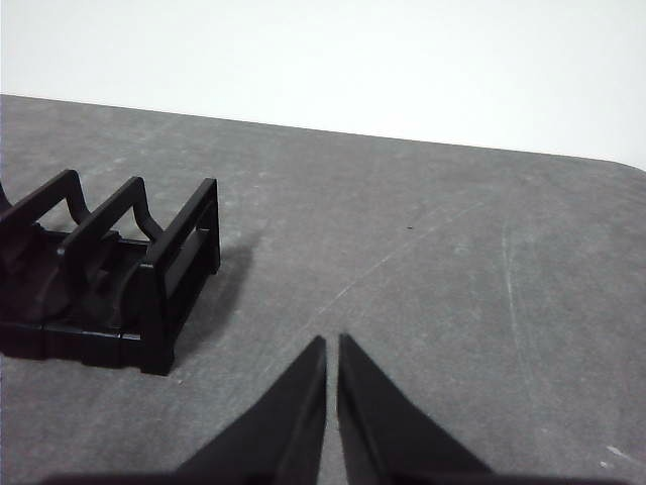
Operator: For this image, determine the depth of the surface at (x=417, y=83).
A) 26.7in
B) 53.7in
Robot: A
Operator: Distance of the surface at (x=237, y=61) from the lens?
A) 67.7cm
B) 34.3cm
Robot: A
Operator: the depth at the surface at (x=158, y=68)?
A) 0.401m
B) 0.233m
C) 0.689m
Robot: C
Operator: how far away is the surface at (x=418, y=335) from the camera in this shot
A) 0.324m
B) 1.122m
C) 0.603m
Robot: A
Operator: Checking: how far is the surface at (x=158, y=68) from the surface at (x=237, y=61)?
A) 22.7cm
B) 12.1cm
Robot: B
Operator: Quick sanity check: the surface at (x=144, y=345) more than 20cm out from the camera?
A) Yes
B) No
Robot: A
